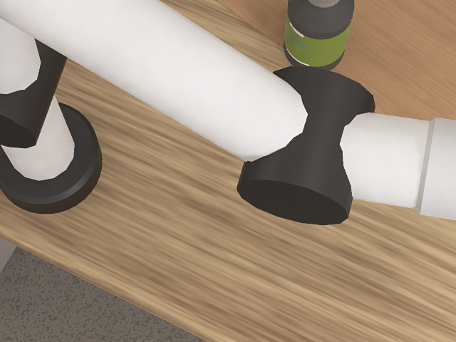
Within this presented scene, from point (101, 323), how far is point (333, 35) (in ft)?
3.416

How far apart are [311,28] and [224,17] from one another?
119 millimetres

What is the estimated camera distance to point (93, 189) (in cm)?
83.7

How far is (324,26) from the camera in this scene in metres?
0.796

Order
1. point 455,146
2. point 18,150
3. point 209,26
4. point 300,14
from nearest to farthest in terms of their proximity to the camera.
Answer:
point 455,146, point 18,150, point 300,14, point 209,26

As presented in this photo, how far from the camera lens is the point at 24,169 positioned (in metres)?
0.785

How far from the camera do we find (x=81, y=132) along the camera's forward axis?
817 mm

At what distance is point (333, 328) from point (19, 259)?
1072 millimetres

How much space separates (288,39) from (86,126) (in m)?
0.184

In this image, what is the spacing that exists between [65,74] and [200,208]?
0.171m

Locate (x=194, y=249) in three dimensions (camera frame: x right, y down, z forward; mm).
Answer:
(-27, 64, 820)

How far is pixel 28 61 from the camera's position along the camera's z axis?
63.1 centimetres

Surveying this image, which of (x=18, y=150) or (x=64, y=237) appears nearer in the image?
(x=18, y=150)

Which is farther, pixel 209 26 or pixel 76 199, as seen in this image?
pixel 209 26

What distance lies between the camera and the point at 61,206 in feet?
2.673

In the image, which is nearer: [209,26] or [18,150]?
[18,150]

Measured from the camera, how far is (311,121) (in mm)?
579

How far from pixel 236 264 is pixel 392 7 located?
274 mm

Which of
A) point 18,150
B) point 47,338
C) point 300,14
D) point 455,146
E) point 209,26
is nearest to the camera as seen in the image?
point 455,146

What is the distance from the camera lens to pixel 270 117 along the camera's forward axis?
56.7cm

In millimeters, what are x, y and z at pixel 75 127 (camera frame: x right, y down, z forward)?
(-125, -36, 819)

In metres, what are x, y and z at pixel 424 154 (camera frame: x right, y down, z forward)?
(0.112, -0.010, 0.571)

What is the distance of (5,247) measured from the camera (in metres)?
1.726
